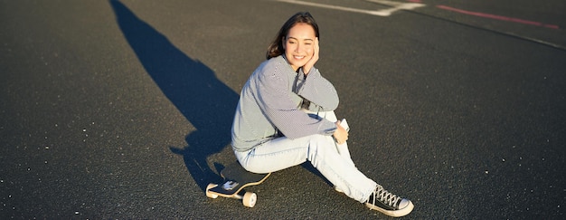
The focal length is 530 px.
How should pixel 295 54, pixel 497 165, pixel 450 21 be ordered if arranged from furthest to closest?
pixel 450 21, pixel 497 165, pixel 295 54

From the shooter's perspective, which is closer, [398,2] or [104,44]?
[104,44]

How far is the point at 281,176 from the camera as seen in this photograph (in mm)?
3951

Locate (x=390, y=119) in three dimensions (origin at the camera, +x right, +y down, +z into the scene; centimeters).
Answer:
(100, 8, 494)

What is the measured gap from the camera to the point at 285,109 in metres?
3.33

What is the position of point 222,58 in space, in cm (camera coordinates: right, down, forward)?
(-72, -62, 635)

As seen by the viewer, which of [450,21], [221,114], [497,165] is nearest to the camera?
[497,165]

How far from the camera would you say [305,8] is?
866 cm

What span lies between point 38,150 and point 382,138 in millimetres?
2812

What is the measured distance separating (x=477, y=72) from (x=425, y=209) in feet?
10.1

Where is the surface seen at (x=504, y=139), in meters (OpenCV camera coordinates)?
(1.92, 0.26, 4.60)

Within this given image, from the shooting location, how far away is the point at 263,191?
12.3 feet

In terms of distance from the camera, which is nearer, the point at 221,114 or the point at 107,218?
the point at 107,218

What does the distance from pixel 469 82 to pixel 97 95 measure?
395cm

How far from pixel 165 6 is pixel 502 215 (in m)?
6.57

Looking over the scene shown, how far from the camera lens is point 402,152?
433cm

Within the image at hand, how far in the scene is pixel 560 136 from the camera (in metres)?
4.70

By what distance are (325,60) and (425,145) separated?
7.51 feet

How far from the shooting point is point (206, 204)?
11.8 ft

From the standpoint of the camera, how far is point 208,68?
607cm

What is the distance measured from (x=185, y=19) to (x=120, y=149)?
405cm

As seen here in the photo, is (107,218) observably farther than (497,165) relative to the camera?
No

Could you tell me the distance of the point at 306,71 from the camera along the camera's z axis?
11.5ft
